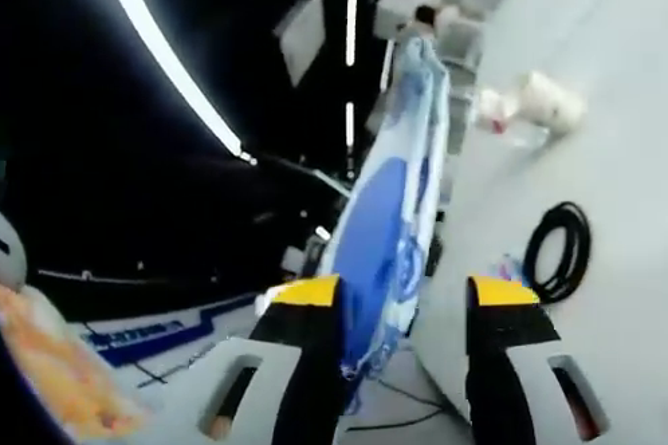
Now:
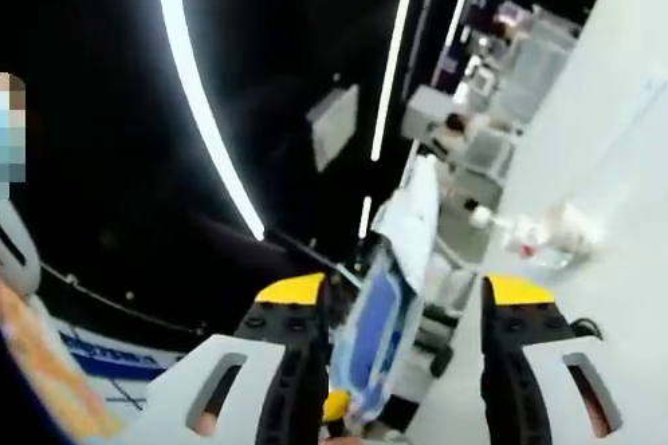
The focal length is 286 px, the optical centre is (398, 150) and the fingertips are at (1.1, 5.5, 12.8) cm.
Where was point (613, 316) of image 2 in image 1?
[599, 200]
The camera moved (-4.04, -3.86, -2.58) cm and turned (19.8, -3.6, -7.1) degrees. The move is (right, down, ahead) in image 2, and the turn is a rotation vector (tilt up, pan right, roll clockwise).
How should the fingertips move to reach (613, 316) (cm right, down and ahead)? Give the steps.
Same point in image 1: (599, 200)
Lens distortion: too large to triangulate
Depth: about 20.5 cm
Right of the camera: about 23.6 cm
Down from the camera: about 18.4 cm
From the fingertips = (right, down, depth) - fingertips = (23.6, 18.4, 20.5) - (1.1, 5.5, 12.8) = (22.5, 12.9, 7.7) cm
Between the fingers? no
